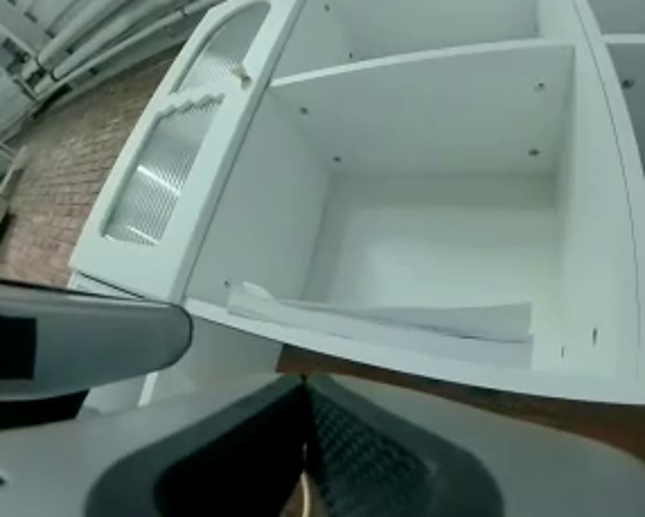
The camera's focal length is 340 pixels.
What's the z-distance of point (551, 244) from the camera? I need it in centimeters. Roughly 42.6 cm
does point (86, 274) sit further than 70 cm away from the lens No
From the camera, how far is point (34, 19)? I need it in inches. Roughly 71.7 in
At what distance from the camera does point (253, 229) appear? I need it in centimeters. Roughly 44.3 cm
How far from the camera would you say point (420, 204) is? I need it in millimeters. Roughly 536 mm
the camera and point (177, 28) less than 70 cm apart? No
